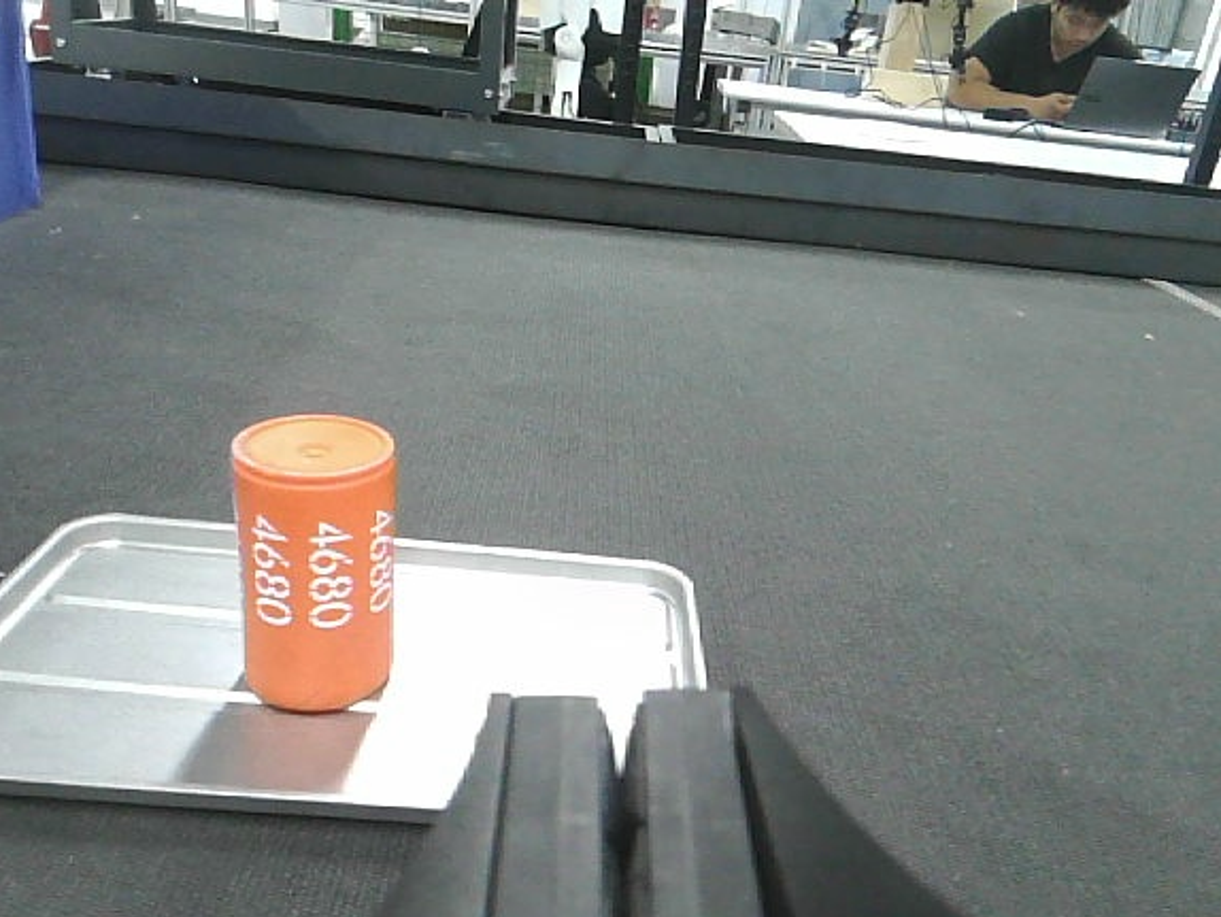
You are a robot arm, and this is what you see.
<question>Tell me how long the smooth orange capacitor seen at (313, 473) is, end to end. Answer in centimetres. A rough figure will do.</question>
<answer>I'd put the smooth orange capacitor seen at (313, 473) at 9 cm.</answer>
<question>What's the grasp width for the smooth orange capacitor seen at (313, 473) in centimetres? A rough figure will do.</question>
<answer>About 4 cm, judging by the image.</answer>
